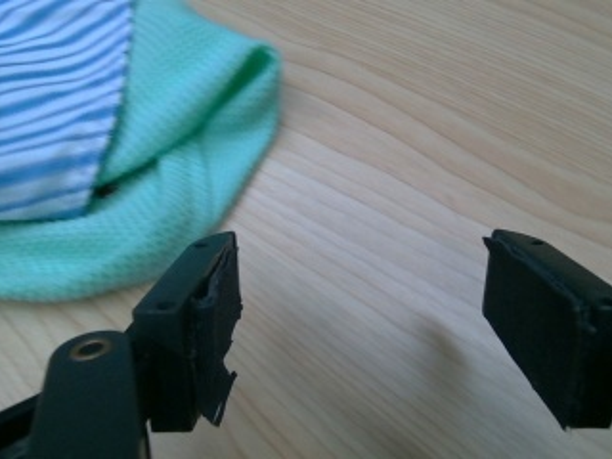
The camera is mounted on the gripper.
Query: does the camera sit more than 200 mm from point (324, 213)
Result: nope
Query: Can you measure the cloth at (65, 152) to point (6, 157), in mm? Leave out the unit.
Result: 15
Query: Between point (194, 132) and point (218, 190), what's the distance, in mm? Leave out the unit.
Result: 25
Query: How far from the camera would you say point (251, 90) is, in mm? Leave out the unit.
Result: 148
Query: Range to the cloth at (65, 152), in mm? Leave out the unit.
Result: 133
